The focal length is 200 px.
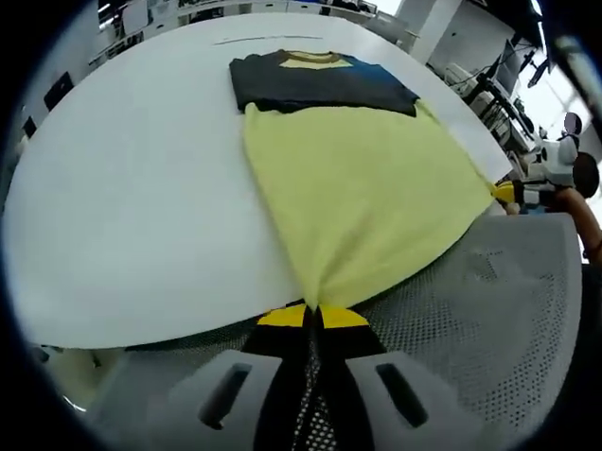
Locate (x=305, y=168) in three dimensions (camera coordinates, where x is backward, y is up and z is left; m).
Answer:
(-0.176, 0.051, -0.004)

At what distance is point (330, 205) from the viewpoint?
0.16 meters

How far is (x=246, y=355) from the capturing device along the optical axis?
64 mm

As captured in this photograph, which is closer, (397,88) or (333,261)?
(333,261)

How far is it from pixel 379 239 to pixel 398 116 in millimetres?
219

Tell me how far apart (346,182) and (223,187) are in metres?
0.11

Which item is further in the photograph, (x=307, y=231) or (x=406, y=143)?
(x=406, y=143)

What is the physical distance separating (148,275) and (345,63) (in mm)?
462

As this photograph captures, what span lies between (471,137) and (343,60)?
347 millimetres

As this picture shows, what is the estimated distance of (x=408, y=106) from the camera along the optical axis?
267 millimetres

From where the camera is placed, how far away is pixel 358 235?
6.06 inches

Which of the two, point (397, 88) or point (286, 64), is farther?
point (397, 88)

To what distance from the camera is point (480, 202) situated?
21.2 cm

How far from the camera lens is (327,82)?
0.817ft

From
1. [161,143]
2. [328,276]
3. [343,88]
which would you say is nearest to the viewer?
[328,276]

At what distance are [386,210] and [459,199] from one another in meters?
0.13

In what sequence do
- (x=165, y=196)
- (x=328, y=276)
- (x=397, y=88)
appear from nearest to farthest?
(x=328, y=276) → (x=165, y=196) → (x=397, y=88)

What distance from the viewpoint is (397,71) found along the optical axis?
360mm

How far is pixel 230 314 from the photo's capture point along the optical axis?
133 millimetres

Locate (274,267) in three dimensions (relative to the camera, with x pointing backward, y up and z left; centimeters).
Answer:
(-15.0, -3.2, 2.1)

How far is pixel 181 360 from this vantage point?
0.367 feet

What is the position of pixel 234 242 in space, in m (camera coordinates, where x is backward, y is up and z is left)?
(-0.153, -0.014, 0.053)

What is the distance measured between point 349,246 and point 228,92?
260 millimetres
